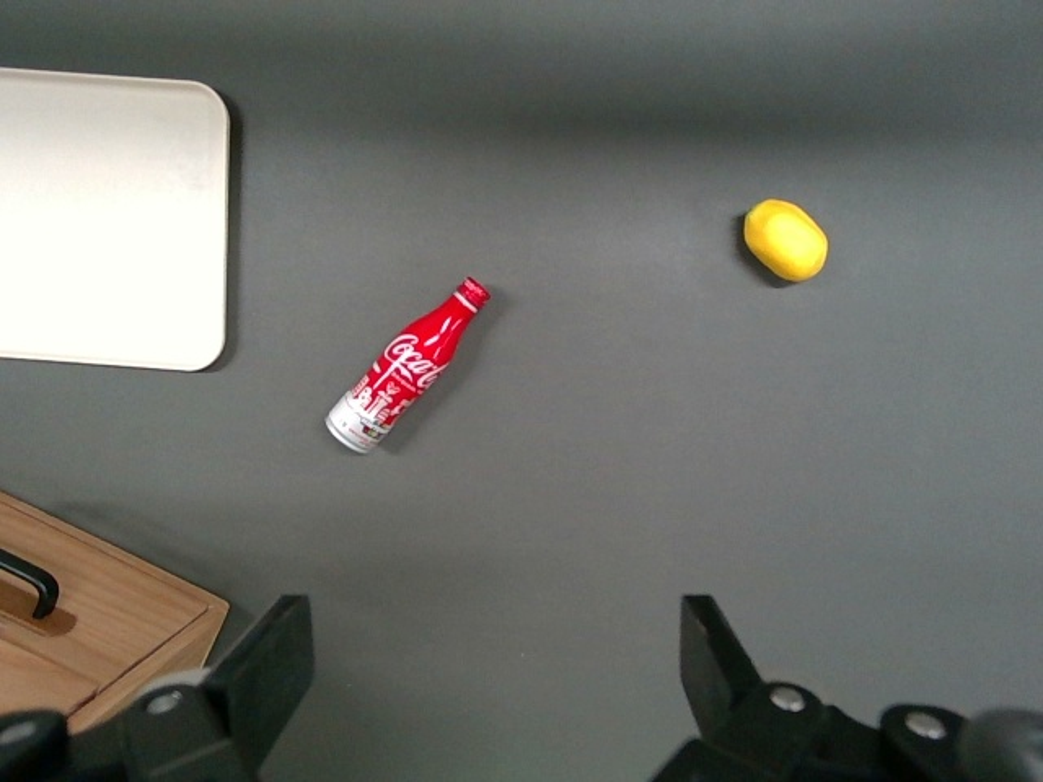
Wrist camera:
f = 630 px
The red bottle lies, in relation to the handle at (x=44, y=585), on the right side of it in the image.
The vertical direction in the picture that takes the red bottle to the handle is down.
